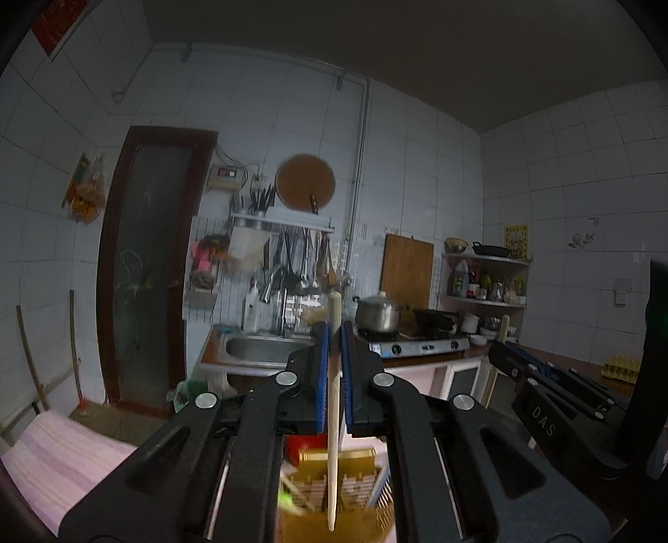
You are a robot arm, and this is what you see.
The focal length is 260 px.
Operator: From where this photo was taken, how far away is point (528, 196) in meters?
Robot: about 1.62 m
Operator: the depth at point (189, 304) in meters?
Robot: about 1.30 m
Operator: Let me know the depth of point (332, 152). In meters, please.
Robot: about 1.58 m
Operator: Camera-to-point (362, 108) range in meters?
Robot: about 1.64 m
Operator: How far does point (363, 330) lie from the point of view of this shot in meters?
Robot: about 1.31 m
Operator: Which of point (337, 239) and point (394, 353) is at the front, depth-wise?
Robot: point (394, 353)
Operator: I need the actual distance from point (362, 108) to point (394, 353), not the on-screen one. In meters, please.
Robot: about 1.65 m
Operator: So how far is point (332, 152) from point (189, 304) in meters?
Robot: about 1.29 m
